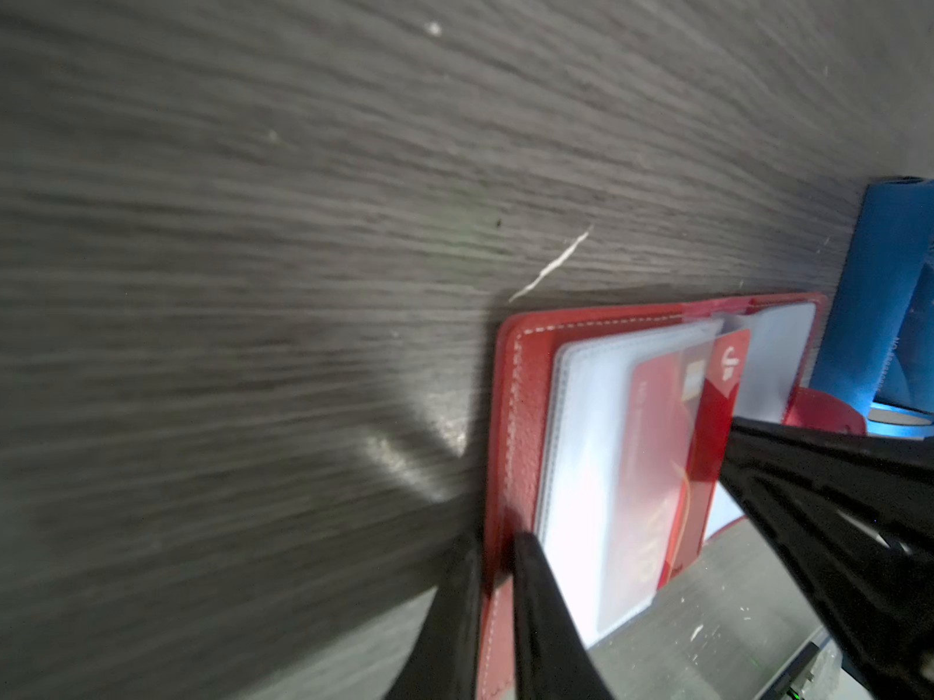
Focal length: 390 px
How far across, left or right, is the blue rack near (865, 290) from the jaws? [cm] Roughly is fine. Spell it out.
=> Seventeen centimetres right
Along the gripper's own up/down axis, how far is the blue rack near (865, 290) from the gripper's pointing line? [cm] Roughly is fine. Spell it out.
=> Three centimetres up
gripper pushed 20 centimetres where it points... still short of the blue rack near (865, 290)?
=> No
